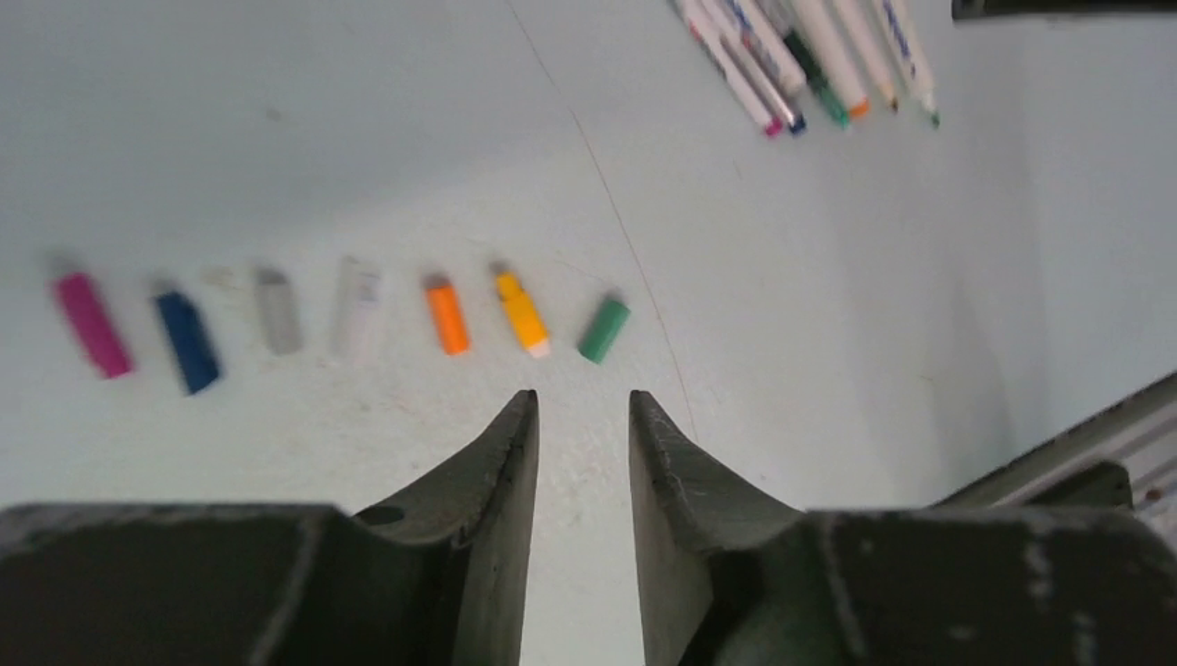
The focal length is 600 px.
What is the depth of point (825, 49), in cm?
29.3
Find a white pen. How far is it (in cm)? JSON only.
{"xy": [901, 35], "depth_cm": 30.6}
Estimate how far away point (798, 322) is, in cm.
32.0
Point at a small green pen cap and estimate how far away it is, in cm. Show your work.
Location: (611, 318)
Edges: (587, 357), (619, 302)
Span in pixels = sqrt((619 - 587)^2 + (357 - 302)^2) = 64 px
Physical span ≈ 3.0 cm
Depth = focal length * physical span / span in pixels = 600 * 3.0 / 64 = 28.1 cm
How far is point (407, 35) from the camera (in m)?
0.250
